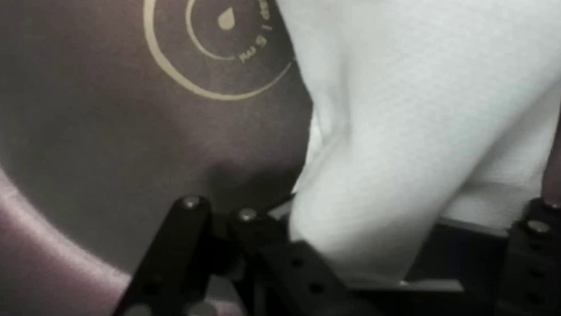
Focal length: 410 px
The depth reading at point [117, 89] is 6.3 inches.
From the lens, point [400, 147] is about 4.1 inches away.
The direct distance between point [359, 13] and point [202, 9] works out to 2.7 inches.
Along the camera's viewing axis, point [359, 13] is 4.3 inches out.
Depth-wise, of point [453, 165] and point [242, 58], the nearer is point [453, 165].
